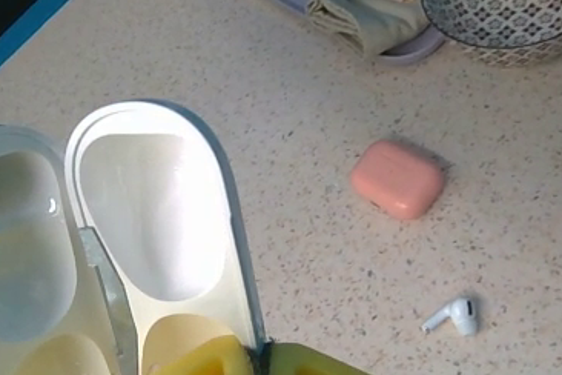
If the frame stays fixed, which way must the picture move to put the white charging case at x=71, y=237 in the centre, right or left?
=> right
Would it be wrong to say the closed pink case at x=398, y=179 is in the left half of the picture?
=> yes
